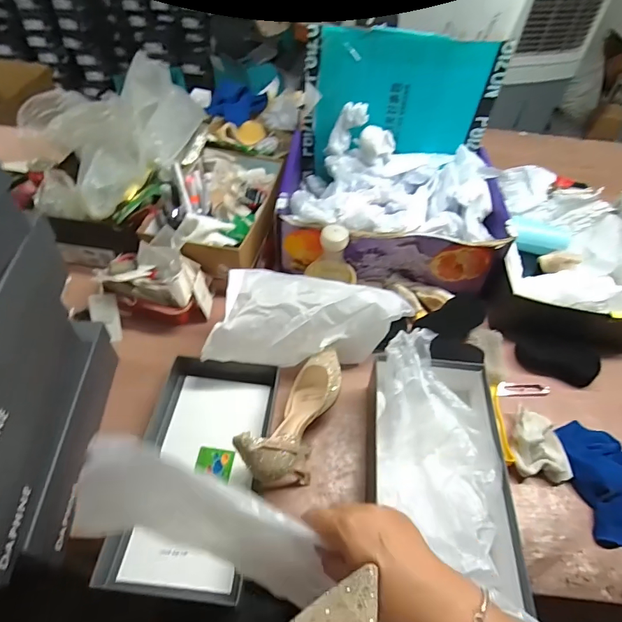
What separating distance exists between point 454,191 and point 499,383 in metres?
0.350

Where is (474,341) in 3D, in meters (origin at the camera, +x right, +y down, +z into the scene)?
(0.269, 0.050, 0.680)

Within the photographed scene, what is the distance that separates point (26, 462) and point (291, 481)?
30.2 centimetres

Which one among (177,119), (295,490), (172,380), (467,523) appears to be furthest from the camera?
(177,119)

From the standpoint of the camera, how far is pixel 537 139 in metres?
1.193

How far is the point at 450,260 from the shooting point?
28.13 inches

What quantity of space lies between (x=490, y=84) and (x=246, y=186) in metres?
0.487

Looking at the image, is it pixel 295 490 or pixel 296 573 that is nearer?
pixel 296 573

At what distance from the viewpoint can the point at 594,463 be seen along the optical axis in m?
0.570

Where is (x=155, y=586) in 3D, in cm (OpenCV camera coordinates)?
(-17.9, 31.7, 47.9)

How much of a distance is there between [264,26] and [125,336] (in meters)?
2.474

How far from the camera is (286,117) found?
0.981 meters

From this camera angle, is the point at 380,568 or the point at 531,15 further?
the point at 531,15

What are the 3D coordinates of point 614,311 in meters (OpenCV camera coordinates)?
(0.470, 0.001, 0.642)

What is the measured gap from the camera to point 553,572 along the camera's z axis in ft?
1.642

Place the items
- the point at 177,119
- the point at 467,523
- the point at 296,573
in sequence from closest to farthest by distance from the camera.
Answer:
1. the point at 296,573
2. the point at 467,523
3. the point at 177,119

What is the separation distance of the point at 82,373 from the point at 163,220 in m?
0.330

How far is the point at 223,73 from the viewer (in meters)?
2.166

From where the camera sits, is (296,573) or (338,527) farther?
(296,573)

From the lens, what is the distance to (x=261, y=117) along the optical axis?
1001 millimetres

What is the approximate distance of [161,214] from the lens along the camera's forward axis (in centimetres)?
75.5

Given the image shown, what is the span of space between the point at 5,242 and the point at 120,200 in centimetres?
37.7

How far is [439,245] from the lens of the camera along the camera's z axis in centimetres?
69.1
